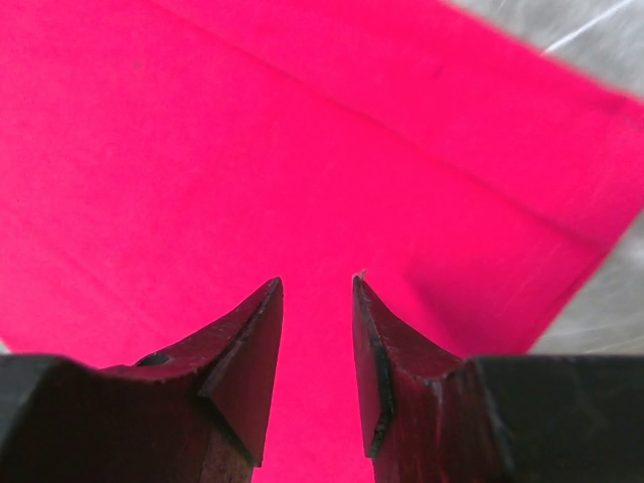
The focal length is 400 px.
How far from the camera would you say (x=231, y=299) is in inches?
9.31

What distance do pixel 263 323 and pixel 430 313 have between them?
0.108m

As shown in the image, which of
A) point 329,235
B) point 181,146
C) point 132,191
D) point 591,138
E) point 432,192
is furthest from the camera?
point 132,191

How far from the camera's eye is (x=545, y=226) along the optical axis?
0.550ft

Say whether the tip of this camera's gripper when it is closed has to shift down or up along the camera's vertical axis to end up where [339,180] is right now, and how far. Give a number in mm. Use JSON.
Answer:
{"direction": "up", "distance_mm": 48}

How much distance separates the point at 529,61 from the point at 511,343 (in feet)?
0.401

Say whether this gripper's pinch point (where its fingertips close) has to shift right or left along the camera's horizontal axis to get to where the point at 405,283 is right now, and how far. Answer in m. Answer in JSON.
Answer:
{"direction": "right", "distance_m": 0.043}

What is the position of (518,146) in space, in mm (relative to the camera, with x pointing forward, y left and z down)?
(161, -77, -38)

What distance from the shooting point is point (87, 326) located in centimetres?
28.9

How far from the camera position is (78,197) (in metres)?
0.266

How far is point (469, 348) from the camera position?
190mm

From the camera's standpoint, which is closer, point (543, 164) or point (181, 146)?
point (543, 164)

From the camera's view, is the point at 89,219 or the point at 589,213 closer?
the point at 589,213

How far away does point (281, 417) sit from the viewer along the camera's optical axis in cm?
24.1

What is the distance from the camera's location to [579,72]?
15.4 cm

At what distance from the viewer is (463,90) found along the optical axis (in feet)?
0.540

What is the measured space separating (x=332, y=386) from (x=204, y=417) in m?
0.170

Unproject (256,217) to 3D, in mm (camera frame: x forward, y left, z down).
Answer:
(219, 41, -12)

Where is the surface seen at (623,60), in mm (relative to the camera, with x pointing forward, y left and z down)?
(149, -111, -68)

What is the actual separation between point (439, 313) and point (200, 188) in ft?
0.486

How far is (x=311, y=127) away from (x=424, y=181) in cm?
6.2

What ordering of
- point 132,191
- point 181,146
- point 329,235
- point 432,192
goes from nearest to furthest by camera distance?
1. point 432,192
2. point 329,235
3. point 181,146
4. point 132,191

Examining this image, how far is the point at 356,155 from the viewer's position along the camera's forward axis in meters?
0.192

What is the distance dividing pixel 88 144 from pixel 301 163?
0.498 feet

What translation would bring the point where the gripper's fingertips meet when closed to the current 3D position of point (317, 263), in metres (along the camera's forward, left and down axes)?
(0.062, 0.001, -0.006)

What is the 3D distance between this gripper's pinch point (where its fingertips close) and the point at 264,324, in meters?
0.038

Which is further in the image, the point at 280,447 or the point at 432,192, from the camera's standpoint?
the point at 280,447
